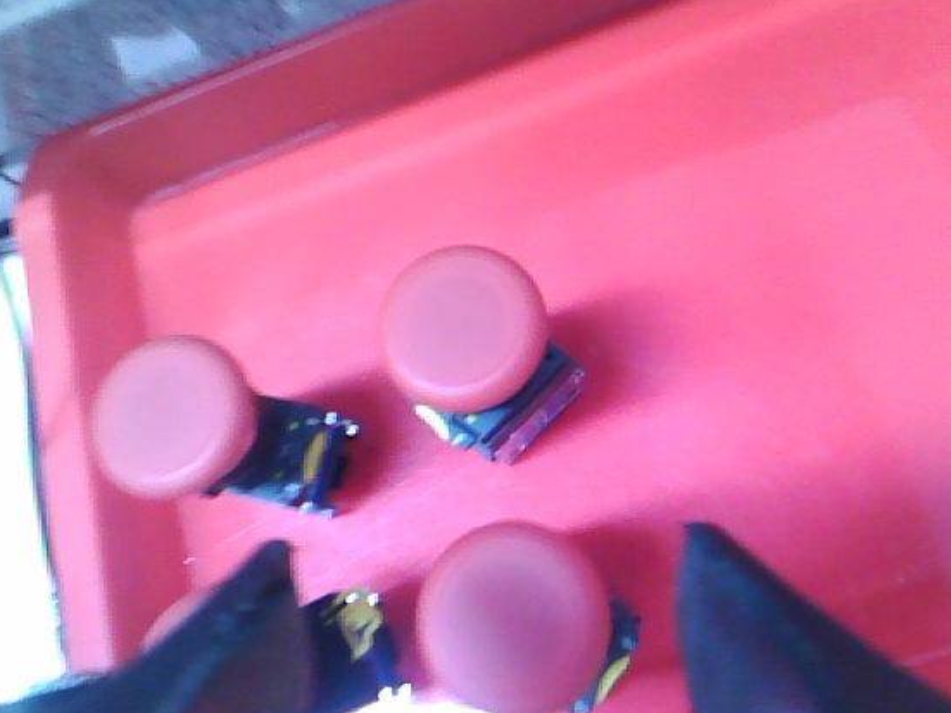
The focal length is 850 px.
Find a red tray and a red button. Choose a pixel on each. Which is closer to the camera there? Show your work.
Red tray: pixel (760, 185), depth ≈ 26.2 cm
Red button: pixel (465, 316), depth ≈ 18.6 cm
Compare the depths: 18.6 < 26.2
Closer: red button
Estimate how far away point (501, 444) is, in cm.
23.0
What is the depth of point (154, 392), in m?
0.196
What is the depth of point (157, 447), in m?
0.193
